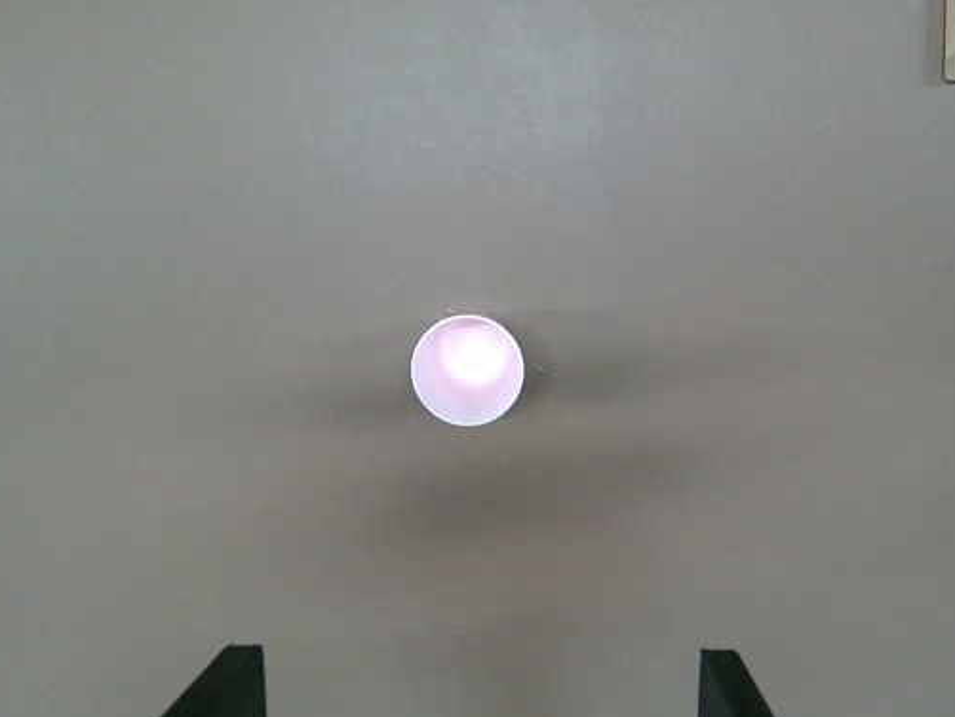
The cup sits 53.7 cm from the camera.
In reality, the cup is 7.8 cm wide.
